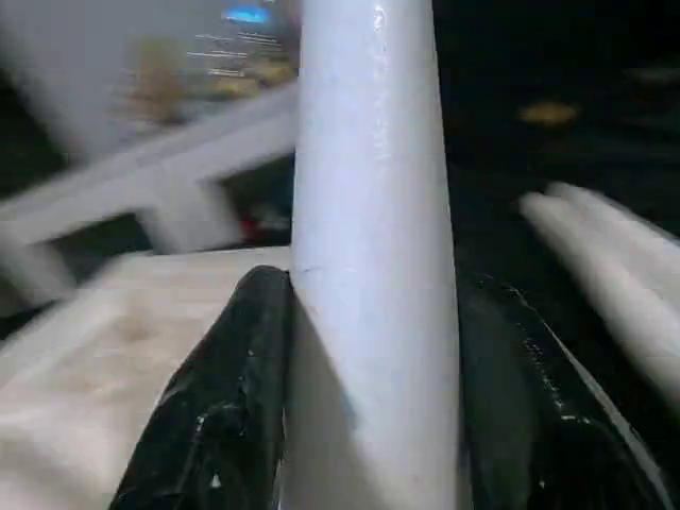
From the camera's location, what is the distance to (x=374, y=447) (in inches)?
3.40

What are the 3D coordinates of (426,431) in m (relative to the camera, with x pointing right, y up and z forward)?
(0.018, -0.037, 0.089)

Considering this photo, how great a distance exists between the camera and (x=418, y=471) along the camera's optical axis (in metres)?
0.086

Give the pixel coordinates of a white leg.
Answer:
(368,243)

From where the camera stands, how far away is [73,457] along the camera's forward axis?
32.7cm

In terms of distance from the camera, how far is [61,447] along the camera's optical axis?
13.47 inches

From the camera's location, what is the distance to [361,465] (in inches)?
3.37

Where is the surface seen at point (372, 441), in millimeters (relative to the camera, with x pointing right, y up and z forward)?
(7, -38, 87)

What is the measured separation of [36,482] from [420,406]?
0.358 metres

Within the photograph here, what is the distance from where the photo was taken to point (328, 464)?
8.7 centimetres

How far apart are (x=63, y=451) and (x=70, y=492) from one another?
5.7cm

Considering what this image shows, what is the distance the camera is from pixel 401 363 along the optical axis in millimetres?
91

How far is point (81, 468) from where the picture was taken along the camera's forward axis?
0.314 meters
